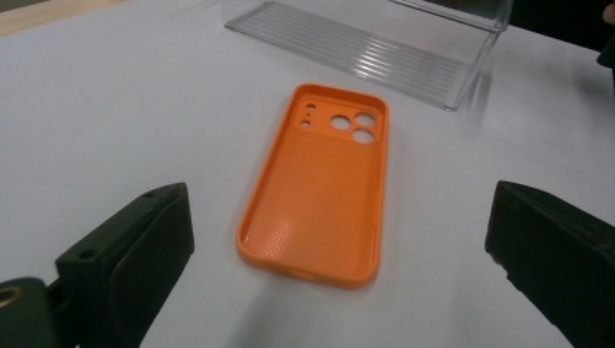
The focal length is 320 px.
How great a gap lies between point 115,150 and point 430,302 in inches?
8.23

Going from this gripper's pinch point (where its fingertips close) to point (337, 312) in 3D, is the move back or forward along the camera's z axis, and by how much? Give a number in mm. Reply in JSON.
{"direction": "forward", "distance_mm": 37}

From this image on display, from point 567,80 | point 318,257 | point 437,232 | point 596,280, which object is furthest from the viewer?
point 567,80

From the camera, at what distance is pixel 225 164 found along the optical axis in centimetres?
20.5

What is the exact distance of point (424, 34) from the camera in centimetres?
37.2

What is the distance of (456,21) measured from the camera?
0.230m

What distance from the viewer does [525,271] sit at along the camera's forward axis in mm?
76

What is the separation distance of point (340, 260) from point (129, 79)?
0.734 feet

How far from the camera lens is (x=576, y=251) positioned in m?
0.064

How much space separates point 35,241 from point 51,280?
0.027m

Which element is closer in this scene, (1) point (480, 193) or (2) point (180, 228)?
(2) point (180, 228)

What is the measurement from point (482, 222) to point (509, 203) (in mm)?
131

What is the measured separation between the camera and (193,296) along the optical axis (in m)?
0.148

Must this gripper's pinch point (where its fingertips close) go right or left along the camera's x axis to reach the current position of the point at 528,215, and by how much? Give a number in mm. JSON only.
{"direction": "right", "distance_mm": 43}

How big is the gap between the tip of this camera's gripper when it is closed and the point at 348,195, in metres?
0.085

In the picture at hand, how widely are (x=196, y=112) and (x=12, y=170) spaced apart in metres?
0.114

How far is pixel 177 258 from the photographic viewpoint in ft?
0.260

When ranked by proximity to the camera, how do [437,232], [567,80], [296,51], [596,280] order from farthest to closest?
[567,80], [296,51], [437,232], [596,280]

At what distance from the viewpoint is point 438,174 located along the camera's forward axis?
219mm

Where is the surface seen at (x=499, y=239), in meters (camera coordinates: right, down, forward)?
(0.051, 0.018, 0.084)

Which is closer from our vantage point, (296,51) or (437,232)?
(437,232)

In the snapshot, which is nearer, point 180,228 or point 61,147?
point 180,228

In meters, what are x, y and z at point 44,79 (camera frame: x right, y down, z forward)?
(-0.207, -0.075, 0.245)

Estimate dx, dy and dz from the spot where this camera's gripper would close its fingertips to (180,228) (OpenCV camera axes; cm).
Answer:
(-4.2, 0.6, -3.3)

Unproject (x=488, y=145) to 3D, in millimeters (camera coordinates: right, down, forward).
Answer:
(142, -23, 247)

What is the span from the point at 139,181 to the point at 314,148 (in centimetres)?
11.3

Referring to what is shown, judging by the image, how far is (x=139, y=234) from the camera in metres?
0.066
